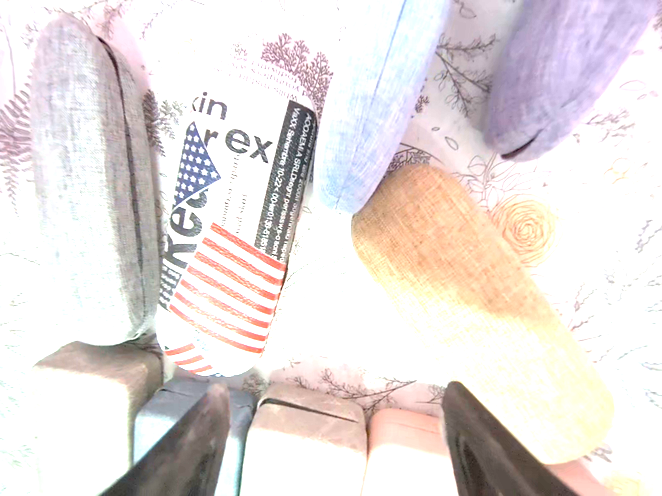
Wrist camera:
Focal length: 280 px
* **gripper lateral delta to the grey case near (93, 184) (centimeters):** left: 12.2
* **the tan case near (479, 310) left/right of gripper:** right
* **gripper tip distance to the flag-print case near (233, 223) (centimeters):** 9.1
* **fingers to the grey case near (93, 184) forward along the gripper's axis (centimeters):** 7.3
